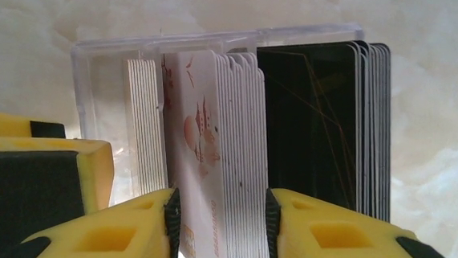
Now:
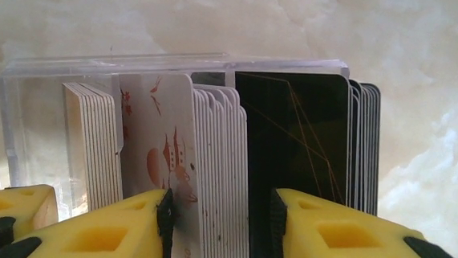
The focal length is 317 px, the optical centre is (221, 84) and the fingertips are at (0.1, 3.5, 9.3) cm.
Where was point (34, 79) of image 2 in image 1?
[101, 57]
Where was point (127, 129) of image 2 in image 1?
[170, 100]
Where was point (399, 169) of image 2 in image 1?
[449, 152]
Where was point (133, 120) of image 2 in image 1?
[174, 92]
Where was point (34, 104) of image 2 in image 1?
[101, 79]
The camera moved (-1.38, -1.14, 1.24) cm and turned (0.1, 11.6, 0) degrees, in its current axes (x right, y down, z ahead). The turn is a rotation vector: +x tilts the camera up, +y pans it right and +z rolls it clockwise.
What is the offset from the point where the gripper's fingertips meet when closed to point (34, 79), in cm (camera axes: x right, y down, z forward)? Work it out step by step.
Match in image 1: (101, 57)
Lens distortion: small
With the camera's turn undone = (101, 57) rotated by (-0.1, -11.6, 0) degrees = (20, 55)
Shift in y = 55 − 79 = -24 px
Pixels from centre = 55 − 84 = -29 px
Depth = (focal length × move down − pixels from centre × move ahead) ÷ shift = (317 × (-1.14) − (-29) × 1.24) ÷ (-24) = (-361.38 − (-35.96)) ÷ (-24) = -325.42 ÷ (-24) = 13.6 cm
Right of the camera = (x − centre x) × depth ÷ focal length = (34 − 221) × 13.6 ÷ 317 = -8.0 cm
Down from the camera = (y − centre y) × depth ÷ focal length = (79 − 84) × 13.6 ÷ 317 = -0.2 cm
From the fingertips = (right, down, depth) − fingertips = (-8.0, -0.2, 13.6) − (0.1, 3.5, 9.3) = (-8.1, -3.7, 4.3) cm
Would closing now pinch that exact spot? no
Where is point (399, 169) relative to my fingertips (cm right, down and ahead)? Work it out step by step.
Match in image 1: (449, 152)
Lens distortion: small
With the camera's turn undone = (449, 152) rotated by (-0.1, -11.6, 0) degrees = (363, 145)
Shift in x = 363 − 399 = -36 px
Pixels from centre = 363 − 221 = 142 px
Depth = (focal length × move right − pixels from centre × move ahead) ÷ shift = (317 × (-1.38) − 142 × 1.24) ÷ (-36) = (-437.46 − 176.08) ÷ (-36) = -613.54 ÷ (-36) = 17.0 cm
Right of the camera = (x − centre x) × depth ÷ focal length = (399 − 221) × 17.0 ÷ 317 = 9.5 cm
Down from the camera = (y − centre y) × depth ÷ focal length = (169 − 84) × 17.0 ÷ 317 = 4.6 cm
From the fingertips = (right, down, depth) − fingertips = (9.5, 4.6, 17.0) − (0.1, 3.5, 9.3) = (9.4, 1.1, 7.7) cm
Would closing now pinch that exact spot? no
